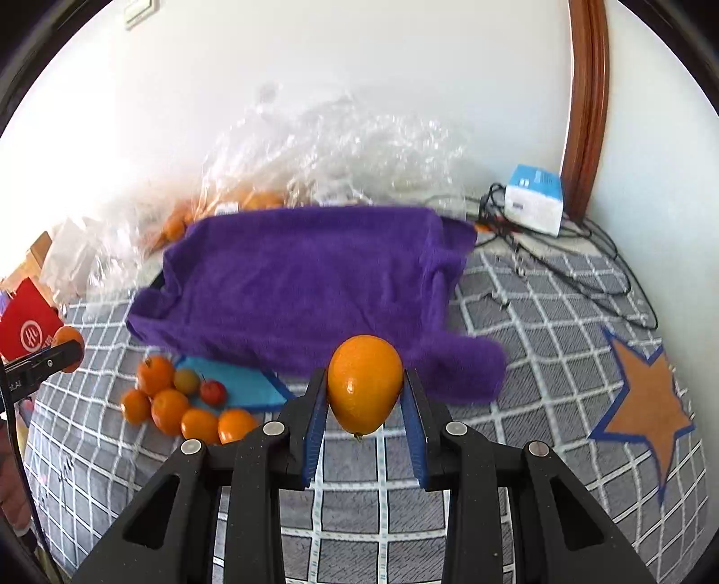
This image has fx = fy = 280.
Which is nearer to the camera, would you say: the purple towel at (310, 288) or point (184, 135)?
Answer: purple towel at (310, 288)
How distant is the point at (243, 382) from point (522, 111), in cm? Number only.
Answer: 57.8
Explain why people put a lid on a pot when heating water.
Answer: A lid traps heat and steam, so the water boils faster and less energy is wasted.
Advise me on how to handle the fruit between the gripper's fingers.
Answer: Hold it with gentle, even pressure so it doesn't slip or get bruised, and lower it slowly before letting go.
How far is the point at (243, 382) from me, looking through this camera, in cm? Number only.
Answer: 21.4
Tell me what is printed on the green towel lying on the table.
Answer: The towel is purple rather than green, and it looks plain with no print on it.
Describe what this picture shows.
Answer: A black gripper holds an orange fruit above a table with a grey, white-lined cloth, where there are more small fruits, a purple towel, star-shaped pieces, clear plastic bags, cables and a small box.
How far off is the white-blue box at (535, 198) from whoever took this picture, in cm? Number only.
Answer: 30.7
